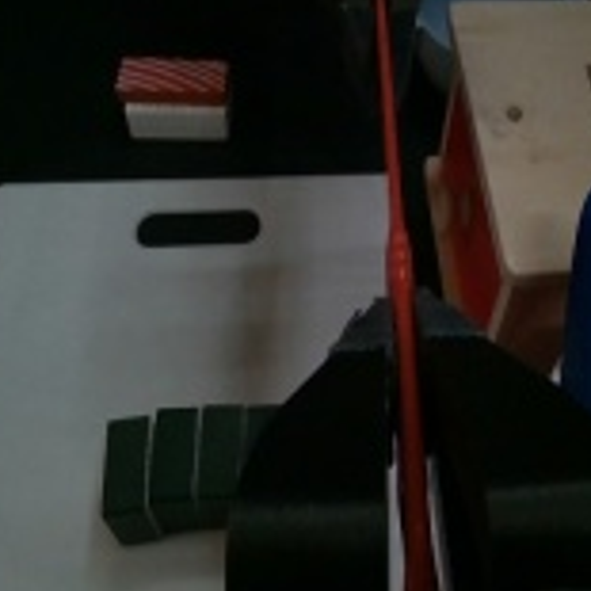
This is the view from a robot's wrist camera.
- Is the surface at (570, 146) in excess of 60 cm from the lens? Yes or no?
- no
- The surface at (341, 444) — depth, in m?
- Looks like 0.085 m.
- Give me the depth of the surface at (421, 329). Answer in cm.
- Looks like 11.7 cm.
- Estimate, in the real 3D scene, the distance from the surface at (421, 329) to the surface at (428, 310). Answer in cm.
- About 0.8 cm, straight-line.
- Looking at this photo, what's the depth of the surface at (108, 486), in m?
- 0.303 m, roughly.
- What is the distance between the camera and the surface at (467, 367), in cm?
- Around 9.9 cm.
